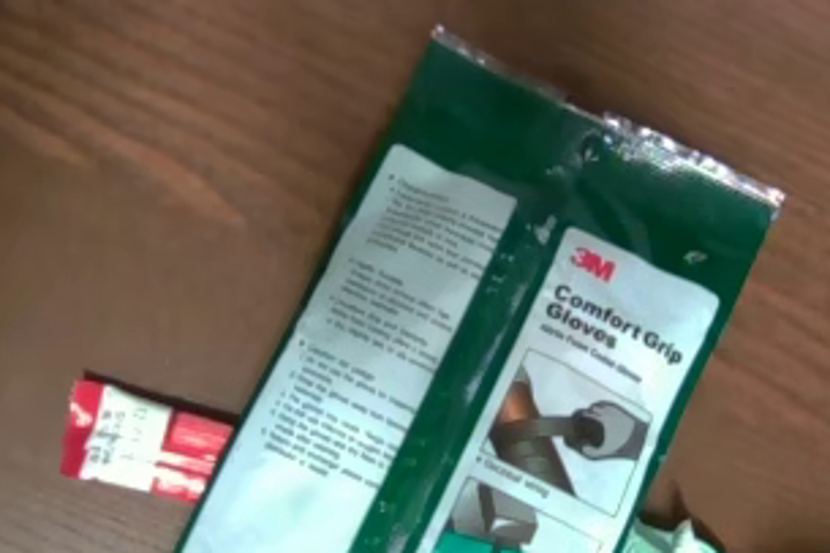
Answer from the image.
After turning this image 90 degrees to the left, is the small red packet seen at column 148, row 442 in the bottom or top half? Bottom.
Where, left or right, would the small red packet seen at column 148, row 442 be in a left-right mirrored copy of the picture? Right.
